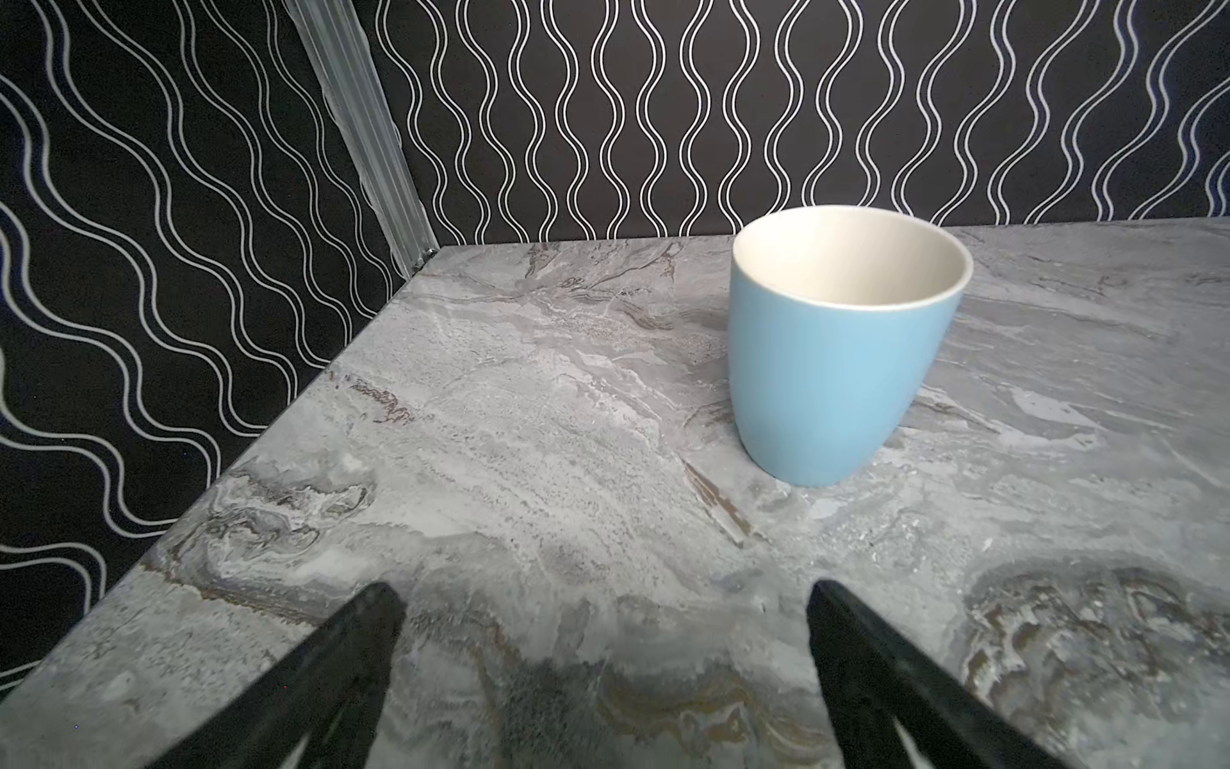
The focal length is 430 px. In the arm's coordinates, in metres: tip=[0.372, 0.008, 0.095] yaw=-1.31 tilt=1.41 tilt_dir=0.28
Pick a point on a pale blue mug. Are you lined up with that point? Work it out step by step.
Pale blue mug: at (831, 347)
Spot straight below the gripper: (632, 744)
Gap right in the picture: about 0.081 m
Gap up in the picture: about 0.076 m
Picture right, in the arm's axes = (cos(yaw), sin(yaw)) = (cos(-1.31), sin(-1.31)) = (0.258, -0.966)
Picture up, in the arm's axes = (-sin(yaw), cos(yaw)) = (0.966, 0.258)
Move = gap right * picture right + gap up * picture up = 0.081 * (0.258, -0.966) + 0.076 * (0.966, 0.258) = (0.094, -0.059) m
New position = tip + move = (0.372, 0.008) + (0.094, -0.059) = (0.466, -0.051) m
Length of the move = sqrt(0.094^2 + (-0.059)^2) = 0.111 m
Lined up (within 0.02 m)? 0.111 >= 0.02, so no
